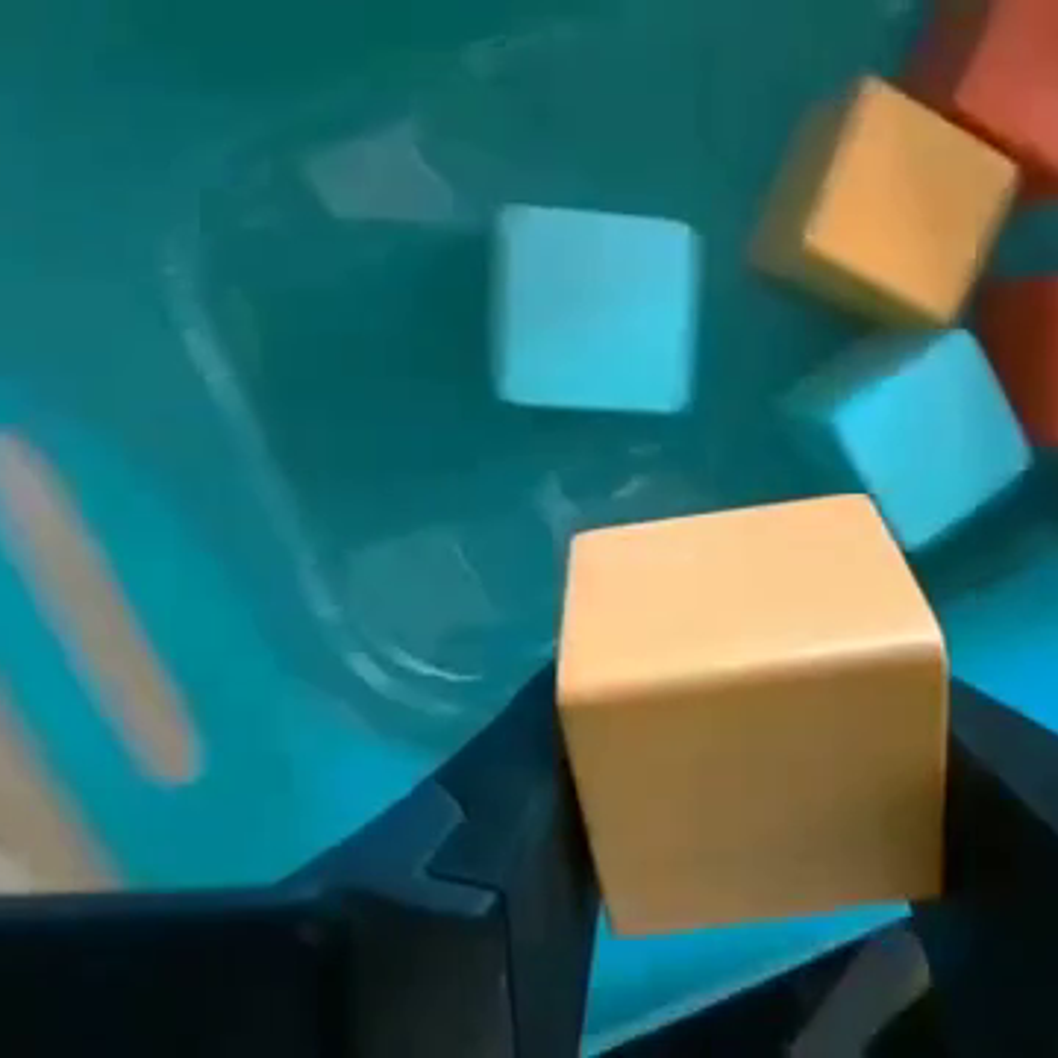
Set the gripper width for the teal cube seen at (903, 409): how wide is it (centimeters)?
3.2 cm
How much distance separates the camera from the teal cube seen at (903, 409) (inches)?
6.6 in
